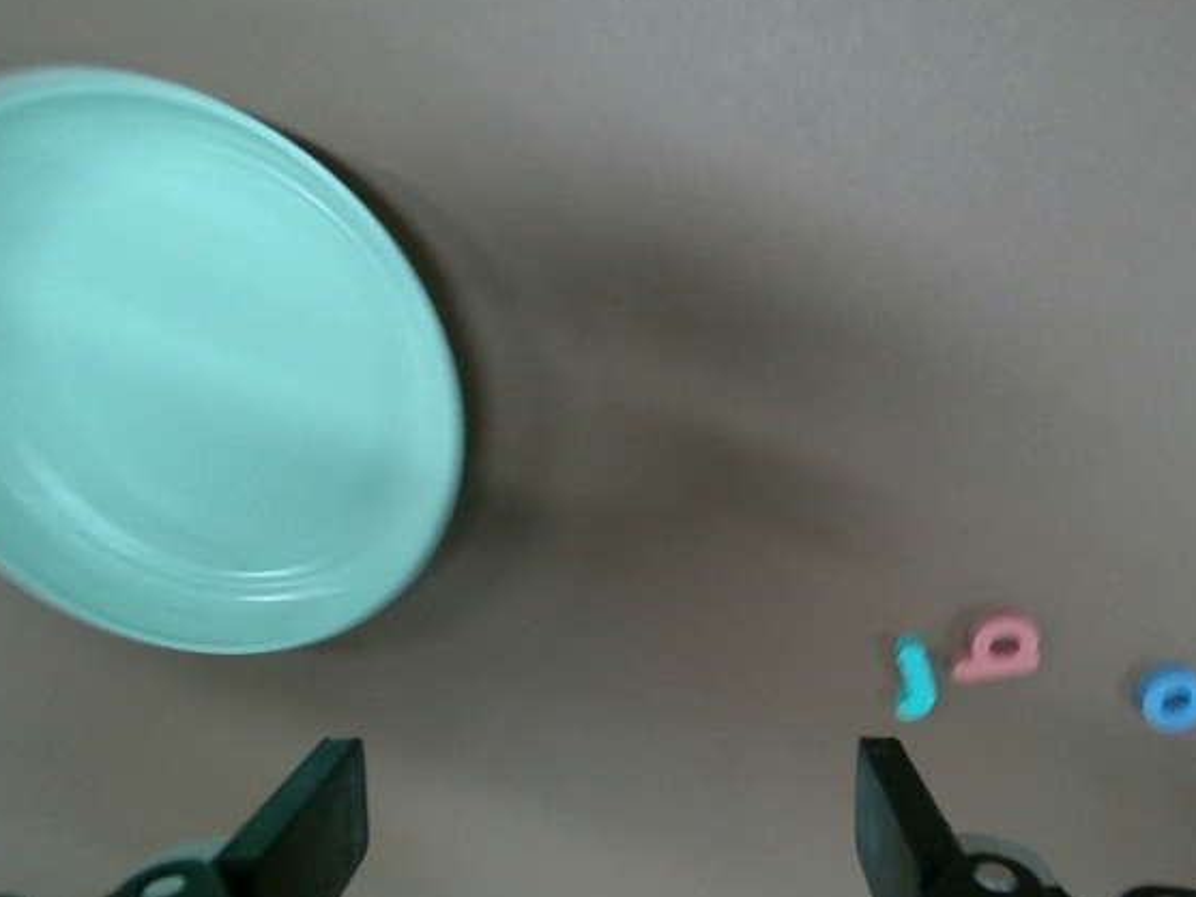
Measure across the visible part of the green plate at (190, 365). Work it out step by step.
Real span ~ 19.2 cm
Edges: (219, 101), (219, 653)
Apparent span = 653 - 101 = 552 px
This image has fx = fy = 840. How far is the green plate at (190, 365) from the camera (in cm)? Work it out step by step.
Distance = focal length * real span / apparent span = 840 * 19.2 / 552 = 29.2 cm
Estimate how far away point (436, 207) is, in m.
0.272
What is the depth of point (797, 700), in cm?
33.3
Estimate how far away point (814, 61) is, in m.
0.251
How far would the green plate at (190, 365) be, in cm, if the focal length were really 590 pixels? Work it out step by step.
Distance = focal length * real span / apparent span = 590 * 19.2 / 552 = 20.5 cm
